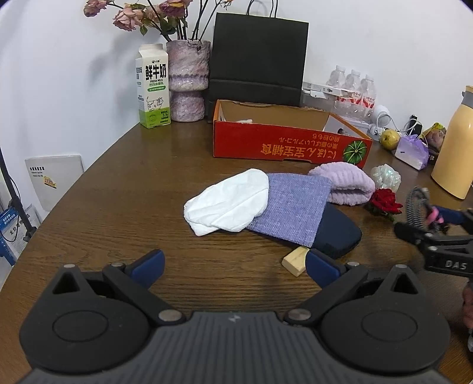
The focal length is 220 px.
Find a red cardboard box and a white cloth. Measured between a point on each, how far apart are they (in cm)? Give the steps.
Red cardboard box: pixel (281, 132), depth: about 37.8 cm
White cloth: pixel (229, 204), depth: about 25.3 cm
Offset in the image plane: about 15.3 cm
Depth offset = 37.8 - 25.3 = 12.5 cm
Straight-line distance = sqrt(offset in the image plane^2 + depth offset^2) = sqrt(15.3^2 + 12.5^2) = 19.8 cm
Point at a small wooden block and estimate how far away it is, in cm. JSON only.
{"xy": [294, 261], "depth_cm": 20.2}
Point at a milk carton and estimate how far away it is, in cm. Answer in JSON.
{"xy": [151, 61], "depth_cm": 45.4}
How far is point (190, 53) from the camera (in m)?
0.480
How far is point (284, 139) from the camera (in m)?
0.386
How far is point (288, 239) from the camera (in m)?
0.220
